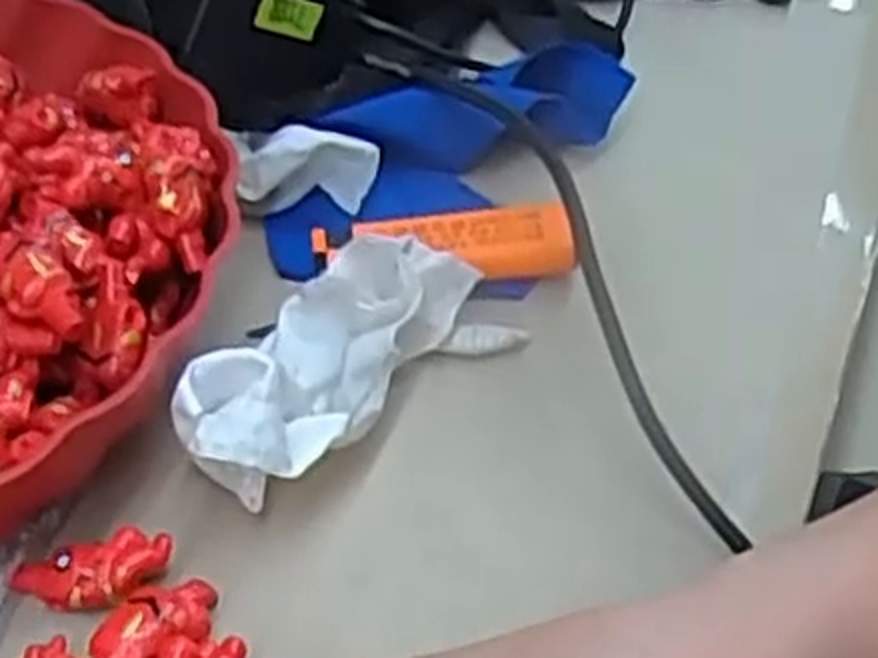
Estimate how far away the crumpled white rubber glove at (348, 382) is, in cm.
36.5
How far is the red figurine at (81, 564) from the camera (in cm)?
32.8
